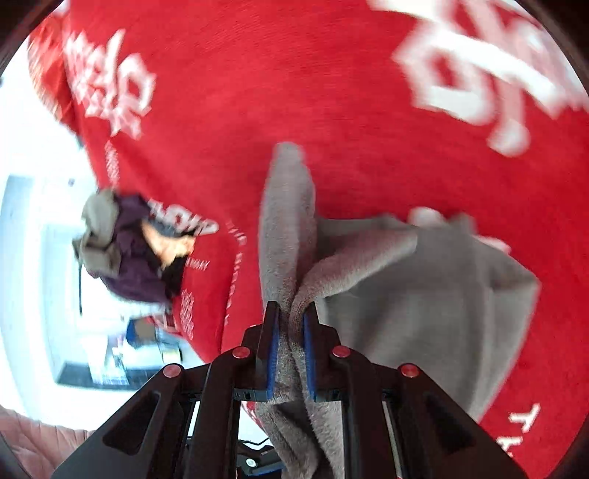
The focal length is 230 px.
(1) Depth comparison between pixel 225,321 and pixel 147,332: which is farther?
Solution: Pixel 147,332.
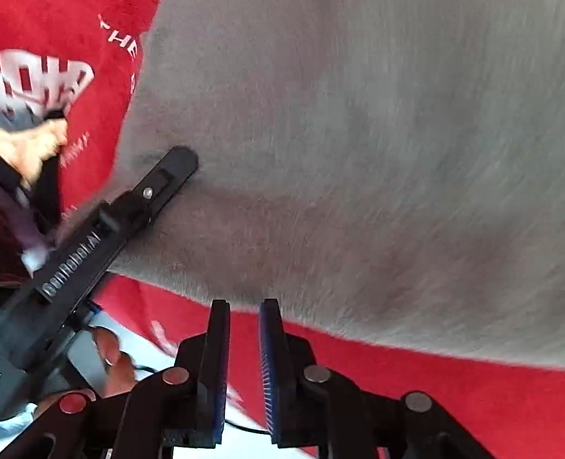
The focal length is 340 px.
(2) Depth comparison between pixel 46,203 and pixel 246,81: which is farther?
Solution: Pixel 46,203.
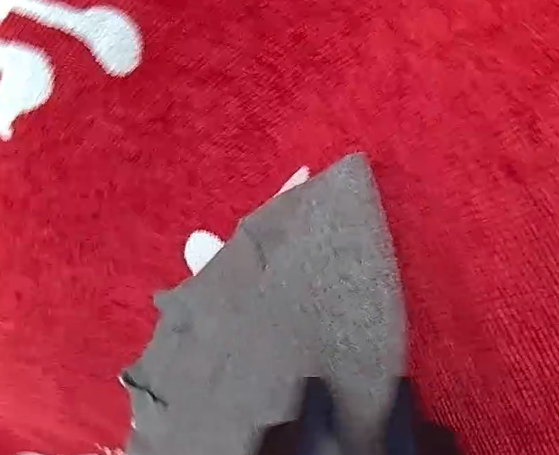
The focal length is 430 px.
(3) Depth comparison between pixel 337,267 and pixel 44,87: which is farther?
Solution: Pixel 44,87.
